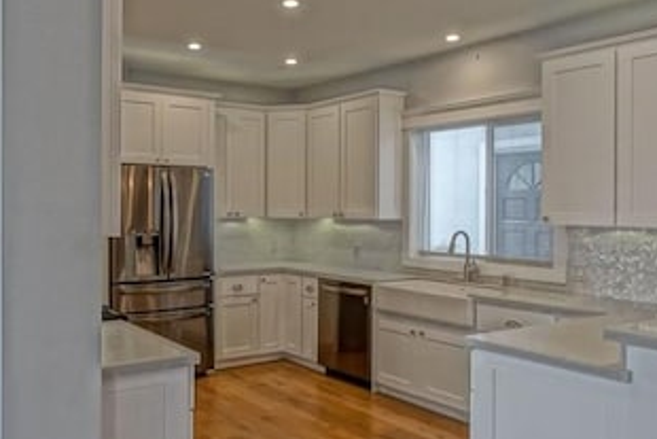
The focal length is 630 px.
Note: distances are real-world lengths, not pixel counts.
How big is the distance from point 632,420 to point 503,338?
1.82ft

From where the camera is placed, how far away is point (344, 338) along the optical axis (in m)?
5.58

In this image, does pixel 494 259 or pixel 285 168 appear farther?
pixel 285 168

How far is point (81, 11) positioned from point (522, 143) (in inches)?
154

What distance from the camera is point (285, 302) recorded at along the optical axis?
6167mm

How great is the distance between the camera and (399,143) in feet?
19.0

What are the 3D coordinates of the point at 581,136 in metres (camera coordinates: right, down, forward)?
(1.55, -0.54, 4.36)

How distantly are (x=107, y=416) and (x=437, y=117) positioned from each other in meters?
4.01

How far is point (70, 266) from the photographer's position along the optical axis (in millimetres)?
2024

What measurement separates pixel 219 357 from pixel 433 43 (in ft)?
10.7

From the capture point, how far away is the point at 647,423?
8.25ft

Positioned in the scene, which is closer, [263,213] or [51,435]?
[51,435]

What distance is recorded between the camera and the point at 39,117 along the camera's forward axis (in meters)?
1.92

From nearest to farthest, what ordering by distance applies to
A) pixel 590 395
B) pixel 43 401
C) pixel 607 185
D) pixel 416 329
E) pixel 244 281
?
pixel 43 401, pixel 590 395, pixel 607 185, pixel 416 329, pixel 244 281

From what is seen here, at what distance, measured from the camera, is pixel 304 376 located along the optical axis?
576 centimetres

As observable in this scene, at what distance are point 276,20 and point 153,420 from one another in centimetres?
288

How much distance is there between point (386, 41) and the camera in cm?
503

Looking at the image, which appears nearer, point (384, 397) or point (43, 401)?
point (43, 401)

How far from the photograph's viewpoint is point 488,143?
538 cm

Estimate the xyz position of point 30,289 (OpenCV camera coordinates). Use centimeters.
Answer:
(-97, 23, 193)

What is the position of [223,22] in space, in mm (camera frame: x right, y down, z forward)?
(-741, -1378, 4284)

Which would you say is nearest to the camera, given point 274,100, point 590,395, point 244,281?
point 590,395

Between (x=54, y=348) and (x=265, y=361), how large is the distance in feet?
13.9
